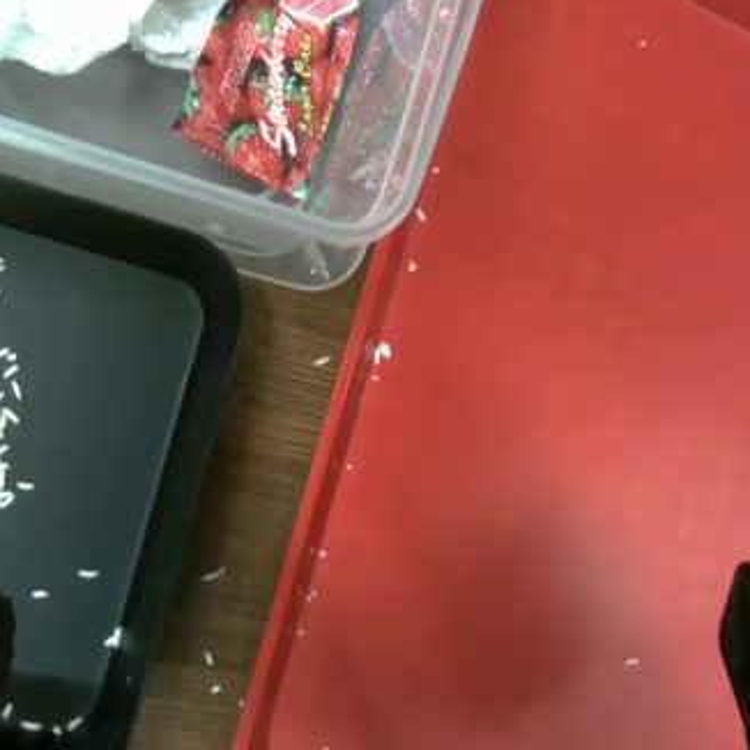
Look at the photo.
Can you tell how far the red wrapper is from the camera in mm? Estimated at 271 mm.
Can you tell how far the flat red tray at pixel [668, 337] is from the camera in mm? Estimated at 337 mm.
Can you tell how far the black tray at pixel [90, 383] is from the camera in mm? Estimated at 264 mm.
vertical distance from gripper axis to the red wrapper (gripper frame) in mm? 40 mm up in the wrist view.
Lateral offset, tool tip to the flat red tray at pixel [668, 337] in mm? 135 mm to the right to line up with the flat red tray at pixel [668, 337].
Which direction and how far sideways to align the fingertips with the red wrapper in mm? It comes to 34 mm to the left.
Operator question: is the black tray at pixel [90, 383] on the right of the gripper? no
